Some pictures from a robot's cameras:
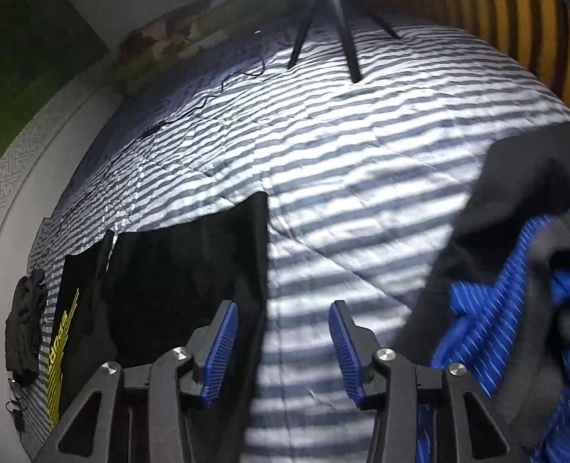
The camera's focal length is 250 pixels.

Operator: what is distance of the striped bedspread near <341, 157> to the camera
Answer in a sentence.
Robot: Its depth is about 7.8 inches.
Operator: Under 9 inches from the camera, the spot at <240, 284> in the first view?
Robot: yes
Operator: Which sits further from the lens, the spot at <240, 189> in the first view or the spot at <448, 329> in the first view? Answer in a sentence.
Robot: The farther one is the spot at <240, 189> in the first view.
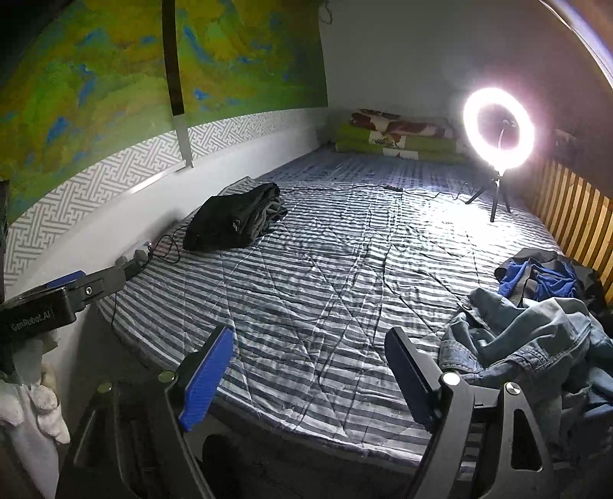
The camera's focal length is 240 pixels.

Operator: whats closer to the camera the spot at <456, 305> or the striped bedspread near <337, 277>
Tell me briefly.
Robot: Going with the spot at <456, 305>.
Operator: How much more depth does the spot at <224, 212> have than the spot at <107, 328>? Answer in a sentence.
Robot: The spot at <224, 212> is 9.1 inches farther back.
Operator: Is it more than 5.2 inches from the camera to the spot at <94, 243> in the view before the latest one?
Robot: yes
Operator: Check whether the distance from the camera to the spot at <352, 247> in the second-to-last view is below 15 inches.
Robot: yes
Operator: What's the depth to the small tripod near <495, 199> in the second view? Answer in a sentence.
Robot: The camera is 23.5 inches from the small tripod near <495, 199> in the second view.
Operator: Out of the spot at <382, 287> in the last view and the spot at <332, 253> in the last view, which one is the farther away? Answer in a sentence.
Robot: The more distant is the spot at <332, 253> in the last view.
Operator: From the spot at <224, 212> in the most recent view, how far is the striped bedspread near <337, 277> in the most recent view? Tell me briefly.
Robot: Somewhere around 15.6 inches.
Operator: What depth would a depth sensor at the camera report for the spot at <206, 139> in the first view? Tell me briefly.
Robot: Estimated at 12.0 inches.
